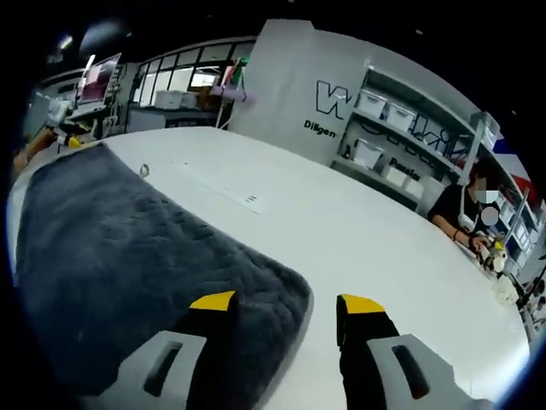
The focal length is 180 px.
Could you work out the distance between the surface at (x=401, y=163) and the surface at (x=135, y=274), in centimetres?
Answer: Straight line: 266 centimetres.
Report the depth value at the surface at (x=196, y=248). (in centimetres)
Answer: Depth: 18 centimetres.
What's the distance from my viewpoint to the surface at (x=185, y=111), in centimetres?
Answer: I'd say 181 centimetres.
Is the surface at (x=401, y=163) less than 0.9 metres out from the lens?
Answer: No.
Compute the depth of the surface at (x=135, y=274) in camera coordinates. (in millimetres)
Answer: Somewhere near 119 millimetres.
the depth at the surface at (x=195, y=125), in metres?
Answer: Roughly 2.06 metres.
